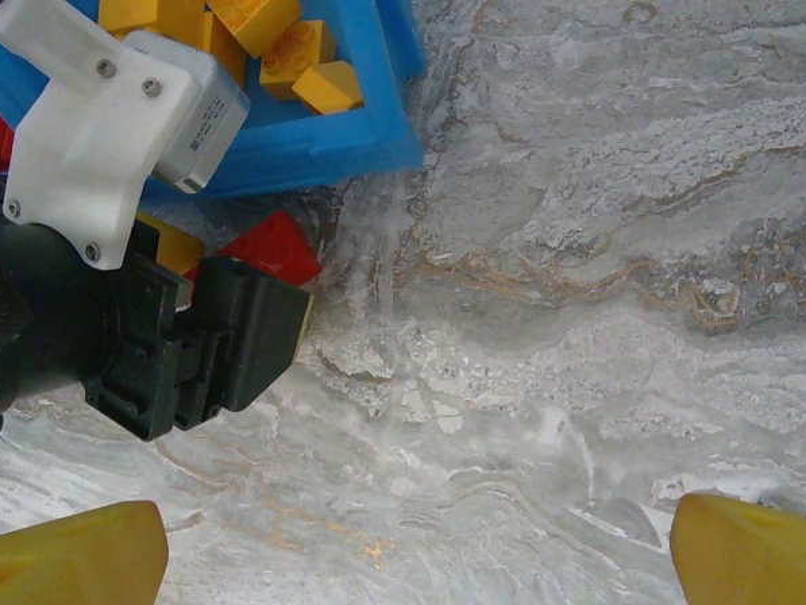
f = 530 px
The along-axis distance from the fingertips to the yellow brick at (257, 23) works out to 198 mm.
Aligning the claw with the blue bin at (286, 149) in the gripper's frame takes 53 mm left and 45 mm up.
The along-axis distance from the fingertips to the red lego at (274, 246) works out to 177 mm.
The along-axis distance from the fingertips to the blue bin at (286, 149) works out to 158 mm.
